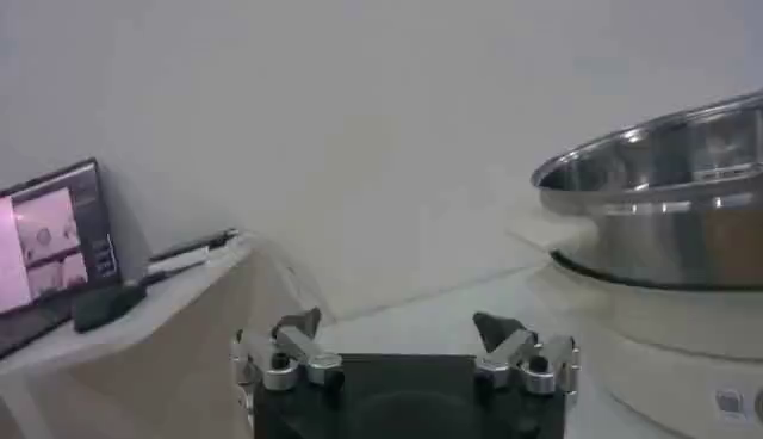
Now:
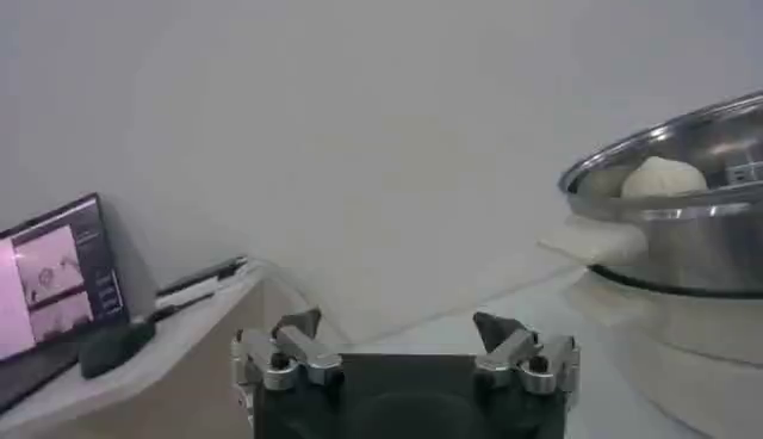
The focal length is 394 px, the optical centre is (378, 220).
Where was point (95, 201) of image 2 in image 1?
[94, 166]
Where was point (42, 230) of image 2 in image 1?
[41, 191]
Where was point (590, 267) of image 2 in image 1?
[553, 257]
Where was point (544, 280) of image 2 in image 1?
[524, 270]
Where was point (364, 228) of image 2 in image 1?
[354, 208]
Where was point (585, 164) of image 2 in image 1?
[561, 160]
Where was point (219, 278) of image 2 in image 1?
[210, 248]
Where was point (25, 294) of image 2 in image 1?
[23, 252]
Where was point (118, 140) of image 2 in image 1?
[118, 107]
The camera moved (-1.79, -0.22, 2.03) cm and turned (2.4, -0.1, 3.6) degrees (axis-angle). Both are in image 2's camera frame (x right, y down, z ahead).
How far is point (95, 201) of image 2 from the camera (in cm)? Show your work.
In image 1: (94, 166)
Lens distortion: small
With the camera's turn undone = (94, 166) rotated by (-2.4, 0.1, -3.6) degrees = (94, 201)
Parallax in x = 94 - 95 = -1 px, too small to triangulate
Depth by eye ≈ 74.5 cm
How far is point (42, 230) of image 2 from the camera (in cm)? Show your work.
In image 1: (41, 191)
Lens distortion: small
With the camera's turn undone = (41, 191) rotated by (-2.4, 0.1, -3.6) degrees = (42, 229)
Parallax in y = 229 - 230 = -1 px, too small to triangulate
Depth by eye ≈ 76.0 cm
